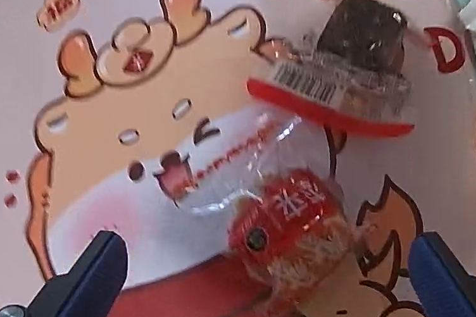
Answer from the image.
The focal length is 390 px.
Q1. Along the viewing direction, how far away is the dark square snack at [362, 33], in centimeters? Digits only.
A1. 19.2

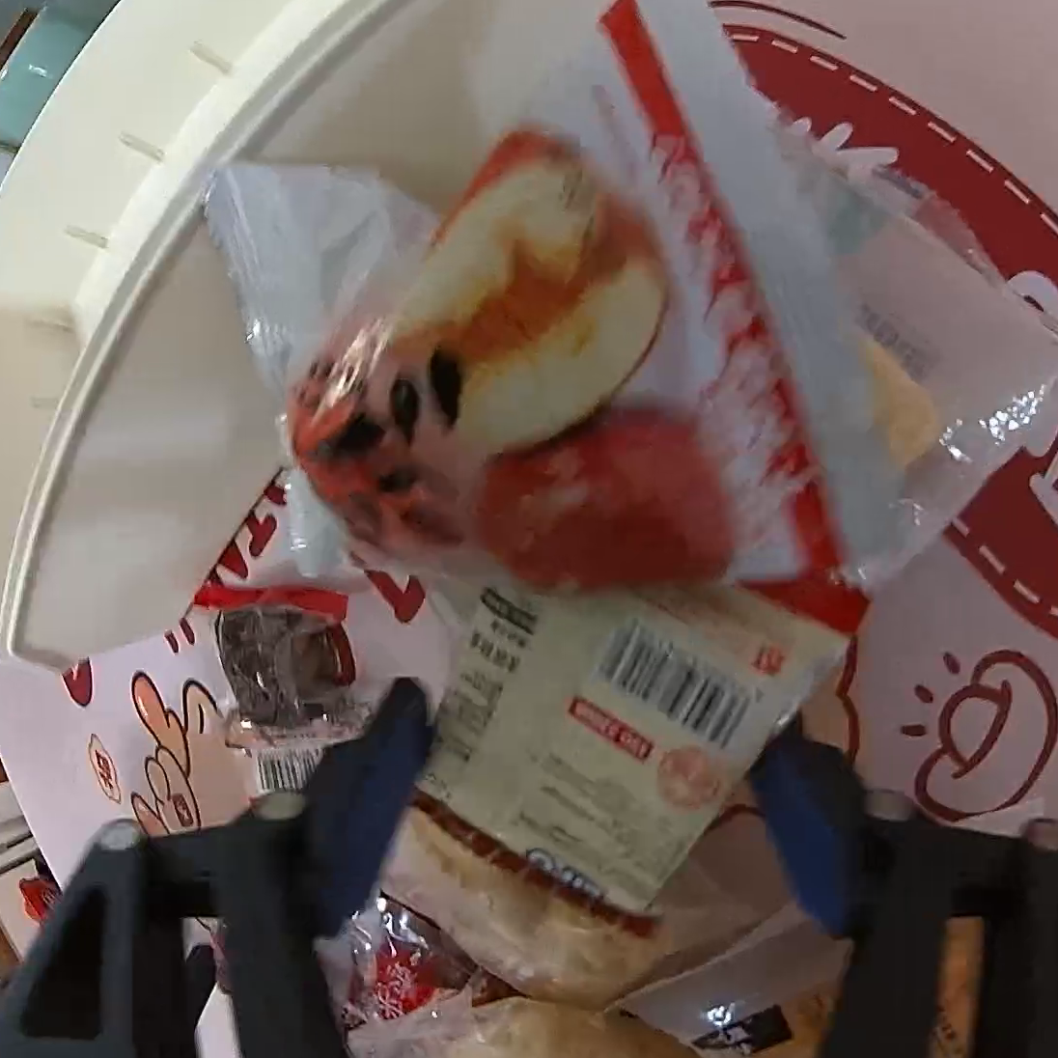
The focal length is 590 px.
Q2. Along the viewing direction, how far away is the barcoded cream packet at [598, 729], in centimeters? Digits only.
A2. 9.9

